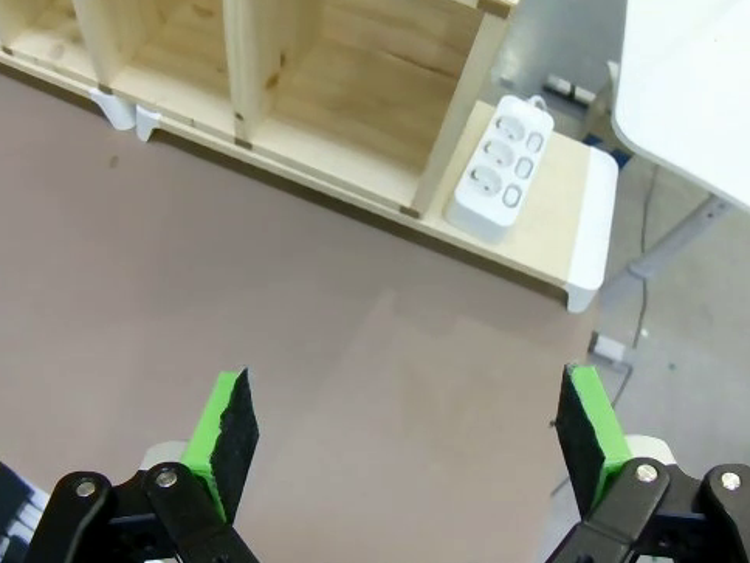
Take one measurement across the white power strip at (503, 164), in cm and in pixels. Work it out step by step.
Actual span ~ 6.9 cm
Edges: (476, 150), (532, 179)
Span in the image = sqrt((532 - 476)**2 + (179 - 150)**2) = 63 px
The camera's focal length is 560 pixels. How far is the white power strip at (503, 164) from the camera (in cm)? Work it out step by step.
Distance = focal length * actual span / span in the image = 560 * 6.9 / 63 = 61.3 cm
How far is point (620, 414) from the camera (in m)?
1.516
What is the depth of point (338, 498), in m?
0.482
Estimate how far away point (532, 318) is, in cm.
60.6
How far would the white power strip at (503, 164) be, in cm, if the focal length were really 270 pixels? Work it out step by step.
Distance = focal length * actual span / span in the image = 270 * 6.9 / 63 = 29.6 cm
